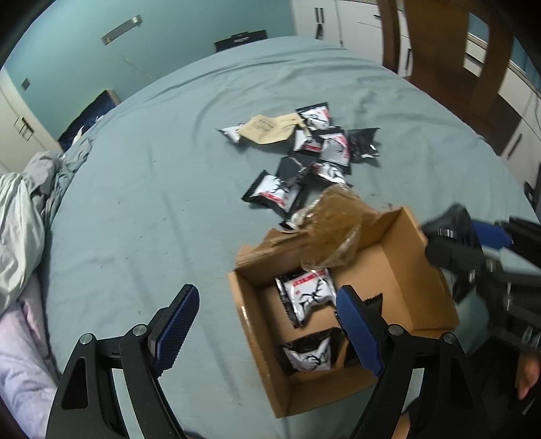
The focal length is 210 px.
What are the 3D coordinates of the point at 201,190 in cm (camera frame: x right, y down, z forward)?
(-10.1, -5.9, 29.4)

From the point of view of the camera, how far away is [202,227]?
0.867ft

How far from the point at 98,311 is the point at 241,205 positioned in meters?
0.29

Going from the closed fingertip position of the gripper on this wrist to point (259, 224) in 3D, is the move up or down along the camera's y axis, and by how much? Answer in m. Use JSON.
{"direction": "up", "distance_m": 0.042}

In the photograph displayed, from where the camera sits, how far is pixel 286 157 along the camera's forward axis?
0.27 meters

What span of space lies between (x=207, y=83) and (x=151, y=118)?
0.621ft

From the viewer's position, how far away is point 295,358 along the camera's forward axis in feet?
0.51

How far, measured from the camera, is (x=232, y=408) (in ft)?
0.53

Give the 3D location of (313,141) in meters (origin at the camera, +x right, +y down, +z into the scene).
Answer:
(0.062, -0.123, 0.268)

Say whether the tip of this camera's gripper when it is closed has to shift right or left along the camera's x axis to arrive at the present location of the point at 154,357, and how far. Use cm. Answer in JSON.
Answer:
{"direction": "left", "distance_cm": 4.3}

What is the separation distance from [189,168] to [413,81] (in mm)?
678

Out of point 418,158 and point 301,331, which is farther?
point 418,158

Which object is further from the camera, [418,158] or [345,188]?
[418,158]

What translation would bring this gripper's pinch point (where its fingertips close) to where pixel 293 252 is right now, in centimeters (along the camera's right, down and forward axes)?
(2.1, -1.6, 4.3)

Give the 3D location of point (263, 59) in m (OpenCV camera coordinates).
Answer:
(-0.018, -0.545, 0.502)

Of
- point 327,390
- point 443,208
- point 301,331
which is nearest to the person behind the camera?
point 327,390

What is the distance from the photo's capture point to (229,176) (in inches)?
11.65

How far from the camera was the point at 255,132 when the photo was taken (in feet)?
1.00

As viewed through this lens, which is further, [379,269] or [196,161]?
[196,161]

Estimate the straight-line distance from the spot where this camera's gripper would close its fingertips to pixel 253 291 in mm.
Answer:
80

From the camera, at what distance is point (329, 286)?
190 millimetres

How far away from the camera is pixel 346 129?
0.997ft

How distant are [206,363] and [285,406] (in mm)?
109

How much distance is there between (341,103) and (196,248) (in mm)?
369

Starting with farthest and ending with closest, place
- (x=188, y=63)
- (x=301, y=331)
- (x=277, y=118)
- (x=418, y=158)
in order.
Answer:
(x=188, y=63), (x=277, y=118), (x=418, y=158), (x=301, y=331)

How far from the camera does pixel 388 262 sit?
8.23 inches

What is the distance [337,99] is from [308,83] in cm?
10.2
